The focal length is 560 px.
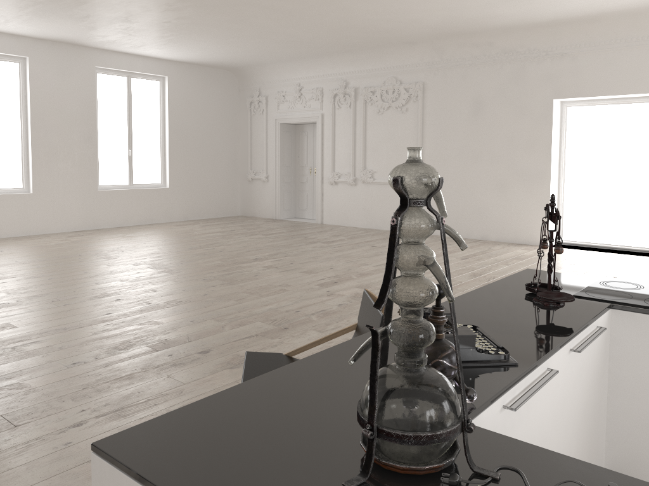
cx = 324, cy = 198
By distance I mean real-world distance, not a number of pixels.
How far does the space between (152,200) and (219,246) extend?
403 centimetres

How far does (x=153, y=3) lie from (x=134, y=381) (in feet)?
20.6

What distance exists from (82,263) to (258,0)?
4.57 metres

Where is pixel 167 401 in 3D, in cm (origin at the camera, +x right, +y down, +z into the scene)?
(-98, 127, 349)

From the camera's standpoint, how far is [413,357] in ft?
3.76

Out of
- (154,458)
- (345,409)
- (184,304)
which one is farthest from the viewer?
(184,304)

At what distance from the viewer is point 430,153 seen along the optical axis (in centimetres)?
1135

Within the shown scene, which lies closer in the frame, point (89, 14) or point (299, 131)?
point (89, 14)

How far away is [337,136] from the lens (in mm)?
12848

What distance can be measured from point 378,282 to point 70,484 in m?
4.72

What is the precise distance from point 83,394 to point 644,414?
125 inches

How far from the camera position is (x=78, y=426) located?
3163mm

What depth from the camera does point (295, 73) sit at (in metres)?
13.5

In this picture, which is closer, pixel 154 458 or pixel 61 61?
pixel 154 458

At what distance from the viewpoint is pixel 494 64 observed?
1040 cm

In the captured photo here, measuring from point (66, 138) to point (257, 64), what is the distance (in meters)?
4.73

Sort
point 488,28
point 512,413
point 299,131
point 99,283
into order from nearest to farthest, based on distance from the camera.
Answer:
1. point 512,413
2. point 99,283
3. point 488,28
4. point 299,131

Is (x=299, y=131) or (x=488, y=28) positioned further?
(x=299, y=131)

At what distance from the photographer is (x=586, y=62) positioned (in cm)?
939

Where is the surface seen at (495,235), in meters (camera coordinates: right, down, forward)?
(3.23, 0.69, 10.54)

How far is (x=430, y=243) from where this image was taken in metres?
10.2

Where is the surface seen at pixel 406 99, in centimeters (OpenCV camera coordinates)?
(170, -205, 1158)

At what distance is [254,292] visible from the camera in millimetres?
6389
